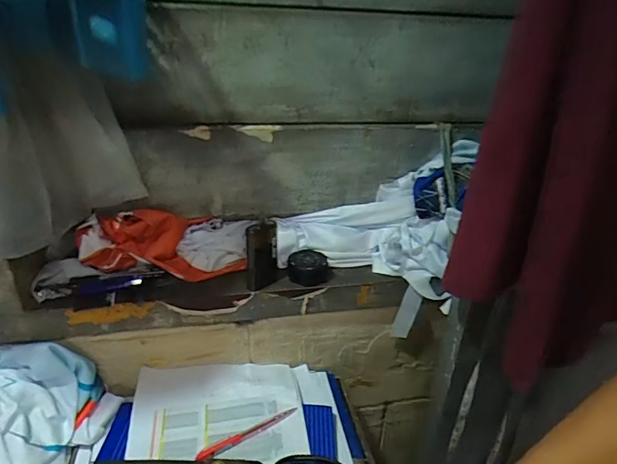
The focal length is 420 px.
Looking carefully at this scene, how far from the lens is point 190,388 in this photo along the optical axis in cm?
58.5

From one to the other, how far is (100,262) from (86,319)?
76mm

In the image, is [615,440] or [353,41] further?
[353,41]

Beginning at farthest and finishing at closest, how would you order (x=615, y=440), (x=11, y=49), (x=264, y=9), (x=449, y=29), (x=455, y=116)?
(x=455, y=116) → (x=449, y=29) → (x=264, y=9) → (x=11, y=49) → (x=615, y=440)

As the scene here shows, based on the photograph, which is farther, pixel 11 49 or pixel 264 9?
pixel 264 9

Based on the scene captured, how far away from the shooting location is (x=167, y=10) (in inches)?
17.91

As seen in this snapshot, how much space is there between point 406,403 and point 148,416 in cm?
43.2

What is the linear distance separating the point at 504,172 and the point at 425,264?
0.617 ft

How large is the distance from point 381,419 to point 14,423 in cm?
54.9

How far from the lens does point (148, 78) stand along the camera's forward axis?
0.481m

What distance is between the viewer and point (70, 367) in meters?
0.536

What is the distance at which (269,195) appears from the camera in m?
0.602

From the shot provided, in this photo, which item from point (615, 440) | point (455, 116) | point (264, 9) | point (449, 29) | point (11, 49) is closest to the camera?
point (615, 440)

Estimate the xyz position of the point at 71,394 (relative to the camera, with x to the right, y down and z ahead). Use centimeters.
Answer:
(-30.4, 20.8, 54.2)

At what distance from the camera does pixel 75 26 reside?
0.408 meters

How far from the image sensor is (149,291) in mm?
544

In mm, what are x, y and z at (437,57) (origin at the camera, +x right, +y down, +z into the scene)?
(168, -228, 551)

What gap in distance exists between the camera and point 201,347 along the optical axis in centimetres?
59.9

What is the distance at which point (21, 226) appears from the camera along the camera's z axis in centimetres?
45.3

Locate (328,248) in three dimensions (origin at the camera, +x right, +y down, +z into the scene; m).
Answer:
(0.029, 0.024, 0.620)

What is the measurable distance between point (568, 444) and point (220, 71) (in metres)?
0.499

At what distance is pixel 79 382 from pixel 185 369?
13.3cm

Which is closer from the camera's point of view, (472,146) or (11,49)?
(11,49)
